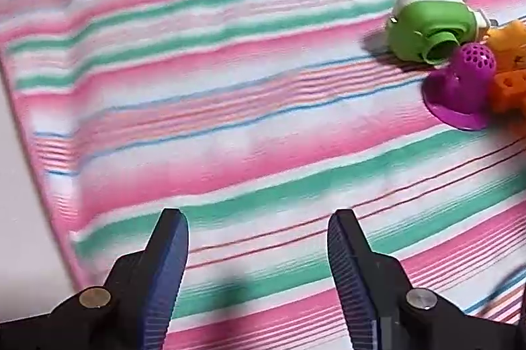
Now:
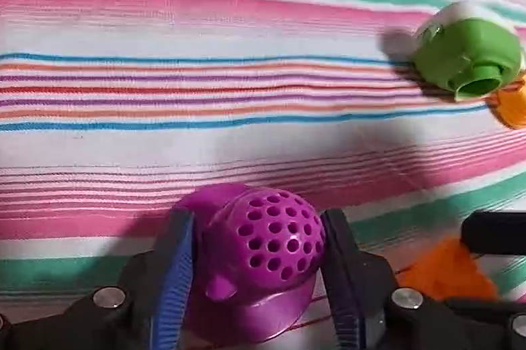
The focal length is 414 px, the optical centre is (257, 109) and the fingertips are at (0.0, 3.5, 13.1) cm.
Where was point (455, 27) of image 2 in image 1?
[403, 13]
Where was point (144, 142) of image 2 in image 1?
[203, 141]
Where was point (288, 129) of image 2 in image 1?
[296, 114]
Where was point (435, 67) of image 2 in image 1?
[404, 47]
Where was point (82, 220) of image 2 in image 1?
[174, 192]
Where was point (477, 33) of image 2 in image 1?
[421, 12]
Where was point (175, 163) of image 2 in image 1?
[225, 149]
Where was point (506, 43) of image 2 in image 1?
[454, 11]
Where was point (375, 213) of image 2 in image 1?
[371, 156]
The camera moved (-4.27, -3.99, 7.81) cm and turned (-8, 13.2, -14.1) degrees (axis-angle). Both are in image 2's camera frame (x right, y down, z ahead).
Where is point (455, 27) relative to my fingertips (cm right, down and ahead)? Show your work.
In image 1: (403, 13)
Lens distortion: large, but it has little effect on this depth
Corrected for the turn = (403, 13) rotated by (8, -13.2, 14.1) degrees = (331, -15)
Shift in x = 331 - 455 = -124 px
Pixels from centre = 331 - 257 = 74 px
Depth = (focal length * move right - pixels from centre * move ahead) / shift = (414 * (-4.27) - 74 * 7.81) / (-124) = (-1767.78 - 577.94) / (-124) = -2345.72 / (-124) = 18.9 cm
Right of the camera: about 10.0 cm
Down from the camera: about -4.2 cm
From the fingertips = (right, down, depth) - fingertips = (10.0, -4.2, 18.9) - (0.0, 3.5, 13.1) = (10.0, -7.7, 5.8) cm
Between the fingers? no
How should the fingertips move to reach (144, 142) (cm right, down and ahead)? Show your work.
In image 1: (203, 141)
Lens distortion: small
Corrected for the turn = (203, 141) rotated by (8, -13.2, 14.1) degrees = (102, 56)
Shift in y = 56 - 142 = -86 px
Pixels from centre = 56 - 109 = -53 px
Depth = (focal length * move down - pixels from centre * move ahead) / shift = (414 * (-3.99) - (-53) * 7.81) / (-86) = (-1651.86 - (-413.93)) / (-86) = -1237.93 / (-86) = 14.4 cm
Right of the camera: about -4.1 cm
Down from the camera: about 1.2 cm
From the fingertips = (right, down, depth) - fingertips = (-4.1, 1.2, 14.4) - (0.0, 3.5, 13.1) = (-4.1, -2.3, 1.3) cm
Between the fingers? no
